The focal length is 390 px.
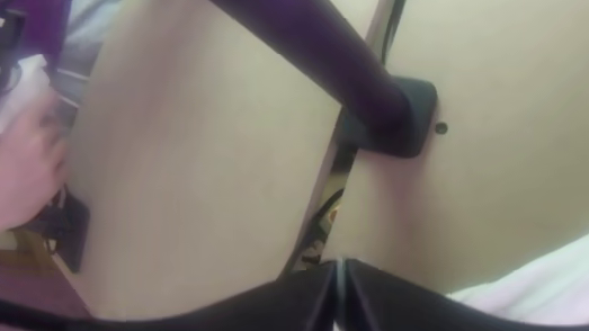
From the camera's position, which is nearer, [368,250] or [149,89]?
[368,250]

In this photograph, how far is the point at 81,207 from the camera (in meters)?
0.40

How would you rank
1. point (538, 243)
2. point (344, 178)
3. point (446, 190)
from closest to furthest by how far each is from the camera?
point (538, 243), point (446, 190), point (344, 178)

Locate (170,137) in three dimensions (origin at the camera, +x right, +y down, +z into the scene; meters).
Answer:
(-0.109, -0.024, 0.326)

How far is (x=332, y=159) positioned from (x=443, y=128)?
0.07 m

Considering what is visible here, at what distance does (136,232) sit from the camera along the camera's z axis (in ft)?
1.07

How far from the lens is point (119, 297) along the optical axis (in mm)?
326

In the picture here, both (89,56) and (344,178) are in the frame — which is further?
(89,56)

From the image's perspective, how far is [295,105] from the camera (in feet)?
0.85

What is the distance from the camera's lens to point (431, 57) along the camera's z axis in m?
0.21

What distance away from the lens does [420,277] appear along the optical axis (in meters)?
0.19

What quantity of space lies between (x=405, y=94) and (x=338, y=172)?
0.201 ft

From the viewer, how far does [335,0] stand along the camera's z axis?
26.2cm

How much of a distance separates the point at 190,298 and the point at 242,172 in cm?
10.4

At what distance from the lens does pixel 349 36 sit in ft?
0.46

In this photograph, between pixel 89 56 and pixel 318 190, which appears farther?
pixel 89 56

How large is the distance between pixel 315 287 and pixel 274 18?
82 millimetres

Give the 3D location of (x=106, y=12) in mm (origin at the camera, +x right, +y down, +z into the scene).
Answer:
(-291, -227, 505)

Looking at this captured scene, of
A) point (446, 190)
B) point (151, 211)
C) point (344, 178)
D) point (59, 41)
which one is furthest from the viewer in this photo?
point (59, 41)

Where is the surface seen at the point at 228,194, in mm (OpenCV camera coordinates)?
(-47, 20, 273)

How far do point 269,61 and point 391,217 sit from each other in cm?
15.0

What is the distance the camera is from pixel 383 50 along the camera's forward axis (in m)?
0.23

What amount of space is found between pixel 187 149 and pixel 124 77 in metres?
0.17
